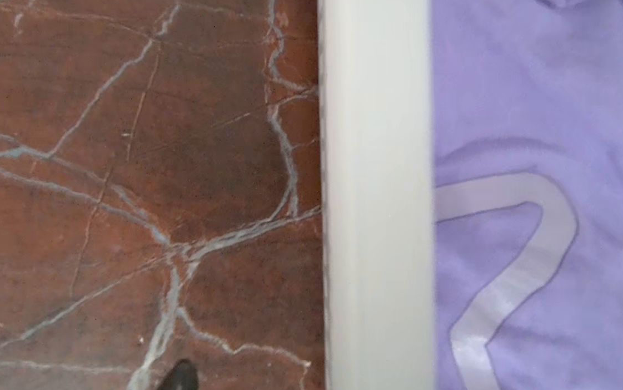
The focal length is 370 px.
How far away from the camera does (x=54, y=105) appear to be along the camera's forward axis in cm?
12.0

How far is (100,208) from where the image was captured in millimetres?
128

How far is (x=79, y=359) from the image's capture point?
0.130 meters

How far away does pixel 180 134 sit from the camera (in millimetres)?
135

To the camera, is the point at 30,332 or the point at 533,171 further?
the point at 533,171

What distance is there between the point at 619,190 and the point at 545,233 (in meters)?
0.038

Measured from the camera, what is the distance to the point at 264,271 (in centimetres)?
15.1

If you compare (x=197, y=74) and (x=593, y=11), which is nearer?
(x=197, y=74)

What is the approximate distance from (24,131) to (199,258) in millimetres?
72

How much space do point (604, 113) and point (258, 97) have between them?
14.2 cm

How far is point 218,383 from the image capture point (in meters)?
0.148

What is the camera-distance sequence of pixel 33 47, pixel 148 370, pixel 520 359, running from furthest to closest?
pixel 520 359, pixel 148 370, pixel 33 47

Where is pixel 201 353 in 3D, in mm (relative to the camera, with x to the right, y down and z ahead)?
(-42, 55, 145)

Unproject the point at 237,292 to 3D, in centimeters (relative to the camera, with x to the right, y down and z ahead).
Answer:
(-3.0, 3.5, 14.8)

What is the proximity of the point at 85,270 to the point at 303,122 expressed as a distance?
0.310ft

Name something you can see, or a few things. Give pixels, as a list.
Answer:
- white laundry basket [376,115]

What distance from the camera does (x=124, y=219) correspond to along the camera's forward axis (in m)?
0.131

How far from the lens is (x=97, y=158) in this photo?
126 mm
